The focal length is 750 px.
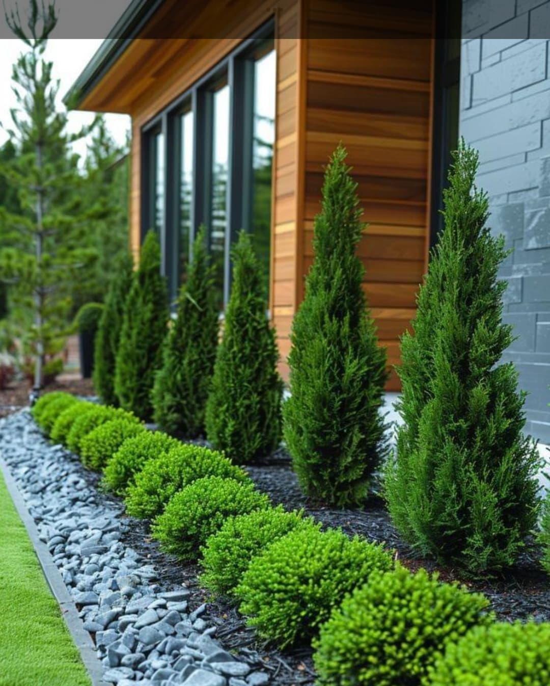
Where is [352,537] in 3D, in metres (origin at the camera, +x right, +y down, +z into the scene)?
(0.40, 1.00, 3.85)

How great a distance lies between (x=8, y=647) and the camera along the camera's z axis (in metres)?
2.84

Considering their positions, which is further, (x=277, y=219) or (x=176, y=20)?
(x=176, y=20)

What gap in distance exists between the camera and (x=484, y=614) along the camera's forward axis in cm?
254

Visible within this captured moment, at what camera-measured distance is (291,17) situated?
6203 millimetres

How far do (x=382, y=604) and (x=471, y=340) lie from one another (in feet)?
4.33

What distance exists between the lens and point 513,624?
2801 millimetres

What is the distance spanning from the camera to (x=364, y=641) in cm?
221

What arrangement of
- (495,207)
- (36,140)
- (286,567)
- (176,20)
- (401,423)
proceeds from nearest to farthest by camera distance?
(286,567) < (495,207) < (401,423) < (176,20) < (36,140)

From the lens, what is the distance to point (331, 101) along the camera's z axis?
20.3 feet

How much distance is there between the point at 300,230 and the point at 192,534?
10.5 ft

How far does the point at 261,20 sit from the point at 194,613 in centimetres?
563

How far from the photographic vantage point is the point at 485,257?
324cm

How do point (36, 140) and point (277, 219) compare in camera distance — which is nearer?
point (277, 219)

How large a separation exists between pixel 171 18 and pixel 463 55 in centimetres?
398

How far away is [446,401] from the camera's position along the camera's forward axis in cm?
324

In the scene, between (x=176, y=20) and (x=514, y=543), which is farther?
(x=176, y=20)

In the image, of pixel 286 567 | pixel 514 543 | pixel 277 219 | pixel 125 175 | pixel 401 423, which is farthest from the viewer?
pixel 125 175

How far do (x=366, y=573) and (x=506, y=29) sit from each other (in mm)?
3368

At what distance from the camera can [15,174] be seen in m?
11.1

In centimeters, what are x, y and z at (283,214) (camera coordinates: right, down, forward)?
(7, -110, 642)

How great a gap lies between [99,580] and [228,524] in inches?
28.5

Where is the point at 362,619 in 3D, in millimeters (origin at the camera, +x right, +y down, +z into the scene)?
(265, 837, 2273)
